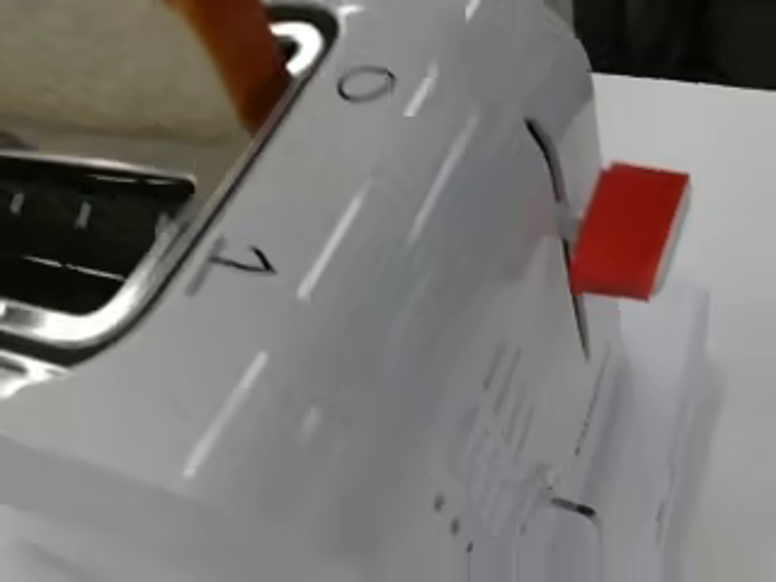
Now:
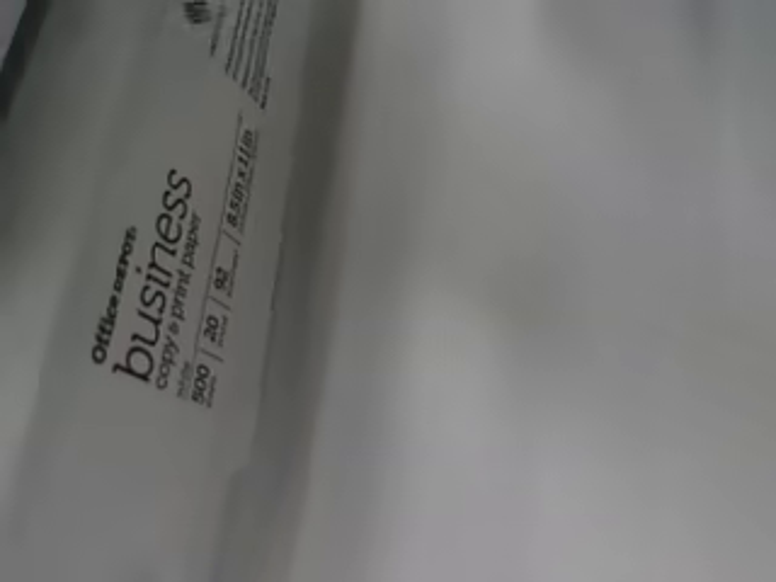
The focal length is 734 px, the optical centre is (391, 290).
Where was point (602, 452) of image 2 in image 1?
out of view
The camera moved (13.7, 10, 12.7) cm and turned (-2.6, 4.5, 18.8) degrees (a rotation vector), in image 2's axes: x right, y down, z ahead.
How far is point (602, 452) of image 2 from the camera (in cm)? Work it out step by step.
In image 1: out of view, so can't triangulate
Depth by eye ≈ 13.3 cm
